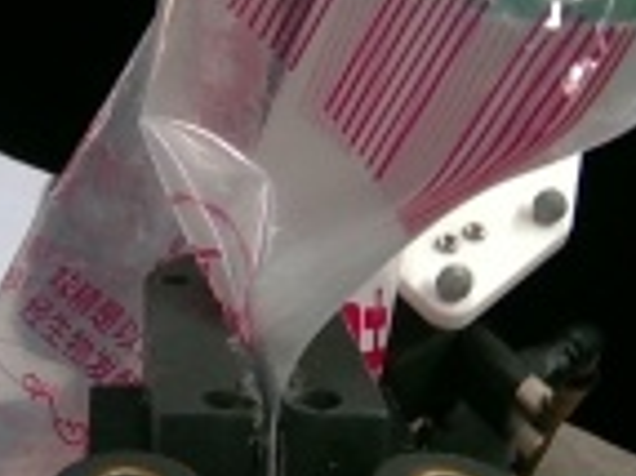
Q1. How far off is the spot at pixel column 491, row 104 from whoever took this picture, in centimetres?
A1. roughly 9.4 cm

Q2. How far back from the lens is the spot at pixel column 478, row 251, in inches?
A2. roughly 8.0 in

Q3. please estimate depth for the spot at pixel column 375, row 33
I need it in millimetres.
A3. roughly 95 mm

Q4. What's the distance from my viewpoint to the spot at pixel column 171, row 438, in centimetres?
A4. roughly 8.1 cm

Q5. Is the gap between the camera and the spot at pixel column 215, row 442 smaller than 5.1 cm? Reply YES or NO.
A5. NO

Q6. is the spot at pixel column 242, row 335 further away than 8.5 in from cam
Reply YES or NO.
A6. NO

